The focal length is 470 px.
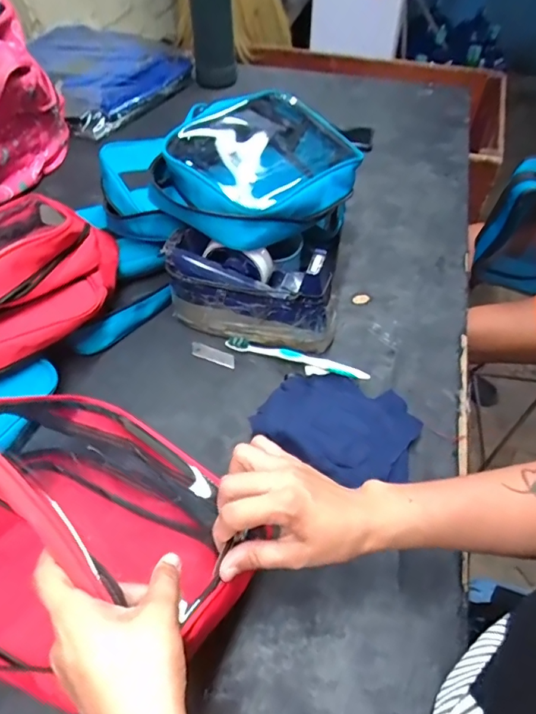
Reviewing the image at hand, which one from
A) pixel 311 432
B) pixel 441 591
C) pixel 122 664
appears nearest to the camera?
pixel 122 664

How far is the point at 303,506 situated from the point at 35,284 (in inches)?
15.30

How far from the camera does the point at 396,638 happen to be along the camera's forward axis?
1.290 feet

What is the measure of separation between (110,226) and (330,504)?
49.3 cm

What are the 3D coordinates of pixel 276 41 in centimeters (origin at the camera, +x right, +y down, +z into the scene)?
(3.1, -114.4, 170.1)

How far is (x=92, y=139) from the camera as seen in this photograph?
92.4 centimetres

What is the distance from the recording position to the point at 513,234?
0.888 m

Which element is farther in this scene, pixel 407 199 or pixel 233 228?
pixel 407 199

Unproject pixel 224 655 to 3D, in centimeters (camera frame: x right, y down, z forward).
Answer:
(-3.5, 24.5, 38.6)

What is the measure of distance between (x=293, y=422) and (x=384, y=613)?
0.634 ft

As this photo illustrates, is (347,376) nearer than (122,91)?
Yes

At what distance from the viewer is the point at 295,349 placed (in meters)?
0.581

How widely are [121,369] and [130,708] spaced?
395mm

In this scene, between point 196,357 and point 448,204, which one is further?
point 448,204

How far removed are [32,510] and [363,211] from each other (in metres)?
0.652

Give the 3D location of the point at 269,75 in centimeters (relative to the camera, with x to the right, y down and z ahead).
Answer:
(0.3, -64.7, 107.7)

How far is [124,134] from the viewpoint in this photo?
3.298 feet

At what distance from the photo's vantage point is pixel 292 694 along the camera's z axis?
369 millimetres

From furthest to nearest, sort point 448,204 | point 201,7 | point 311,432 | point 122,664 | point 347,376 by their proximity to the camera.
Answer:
point 201,7 → point 448,204 → point 347,376 → point 311,432 → point 122,664

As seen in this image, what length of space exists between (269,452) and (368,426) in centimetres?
17.0

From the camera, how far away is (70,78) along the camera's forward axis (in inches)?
39.91

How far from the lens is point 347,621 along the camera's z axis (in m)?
0.400

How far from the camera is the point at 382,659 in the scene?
38.3 centimetres
